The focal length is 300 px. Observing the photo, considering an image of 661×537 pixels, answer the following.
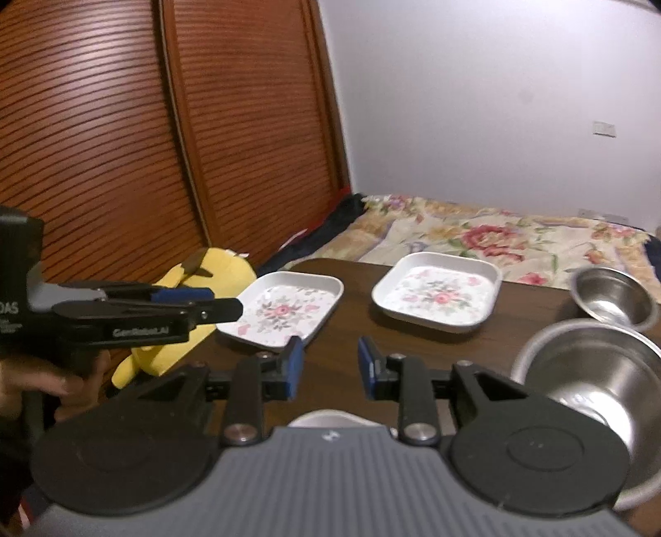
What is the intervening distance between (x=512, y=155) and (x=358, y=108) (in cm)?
115.6

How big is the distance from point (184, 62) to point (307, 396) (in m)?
0.914

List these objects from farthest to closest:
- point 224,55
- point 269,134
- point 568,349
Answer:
point 269,134 > point 224,55 > point 568,349

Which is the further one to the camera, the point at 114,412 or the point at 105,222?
the point at 105,222

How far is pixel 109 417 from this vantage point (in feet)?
0.169

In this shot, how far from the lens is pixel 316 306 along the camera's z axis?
15.88 inches

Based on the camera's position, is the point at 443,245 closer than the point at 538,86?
Yes

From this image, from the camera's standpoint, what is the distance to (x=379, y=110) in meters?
1.989

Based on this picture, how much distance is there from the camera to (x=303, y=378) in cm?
30.0

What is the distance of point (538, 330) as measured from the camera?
0.944 feet

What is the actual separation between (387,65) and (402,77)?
13.7cm

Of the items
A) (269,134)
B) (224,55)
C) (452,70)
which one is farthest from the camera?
(452,70)

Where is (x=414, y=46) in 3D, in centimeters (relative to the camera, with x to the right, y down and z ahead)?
(54.7, -151.3, 159.0)

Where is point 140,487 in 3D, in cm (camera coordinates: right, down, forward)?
(-3.3, 3.7, 3.5)

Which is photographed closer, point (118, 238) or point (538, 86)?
point (118, 238)

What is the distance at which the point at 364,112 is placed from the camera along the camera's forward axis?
2054 millimetres

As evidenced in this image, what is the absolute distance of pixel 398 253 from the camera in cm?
105.2

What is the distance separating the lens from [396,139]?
2.041 metres

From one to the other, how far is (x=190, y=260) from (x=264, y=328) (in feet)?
1.569

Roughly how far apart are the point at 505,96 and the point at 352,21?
1.204 metres

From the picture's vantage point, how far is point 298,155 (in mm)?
1166

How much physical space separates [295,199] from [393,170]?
124.7cm

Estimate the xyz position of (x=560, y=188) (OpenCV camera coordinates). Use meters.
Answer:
(1.491, -0.559, 1.551)
